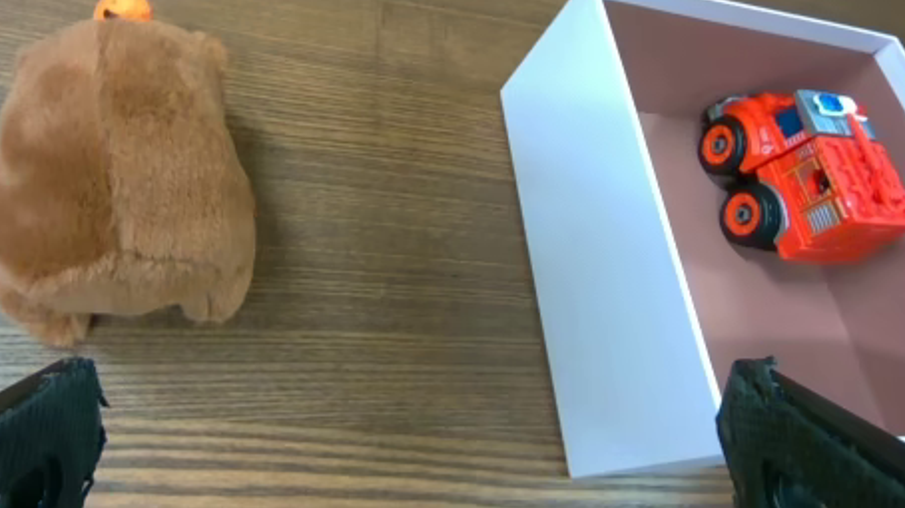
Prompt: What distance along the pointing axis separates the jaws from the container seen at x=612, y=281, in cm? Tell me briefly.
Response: About 12.2 cm along the axis.

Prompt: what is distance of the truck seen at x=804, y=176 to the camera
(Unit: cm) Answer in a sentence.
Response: That's 31.1 cm.

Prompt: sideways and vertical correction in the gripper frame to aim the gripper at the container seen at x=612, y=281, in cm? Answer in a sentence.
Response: Move the gripper 7.3 cm right and 7.0 cm down.

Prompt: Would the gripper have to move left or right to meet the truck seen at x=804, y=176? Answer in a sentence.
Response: It's right for the truck seen at x=804, y=176.

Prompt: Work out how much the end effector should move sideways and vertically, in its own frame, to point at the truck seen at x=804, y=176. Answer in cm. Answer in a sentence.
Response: The alignment correction needed for the truck seen at x=804, y=176 in the tool frame is 18.9 cm right and 7.0 cm down.

